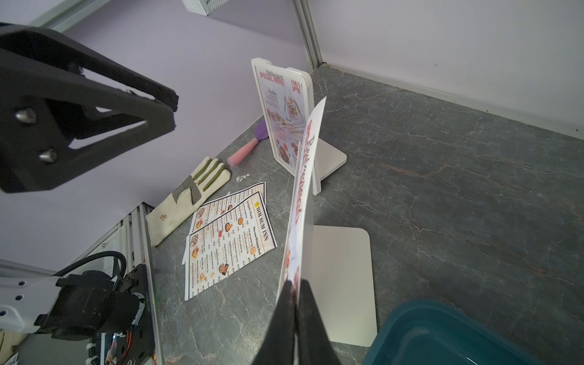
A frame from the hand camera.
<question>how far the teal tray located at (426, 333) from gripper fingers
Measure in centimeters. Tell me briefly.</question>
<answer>Around 25.6 centimetres to the teal tray.</answer>
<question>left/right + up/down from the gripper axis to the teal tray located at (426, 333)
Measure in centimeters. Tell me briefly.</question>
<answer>Move 16.1 centimetres right and 18.1 centimetres down.</answer>
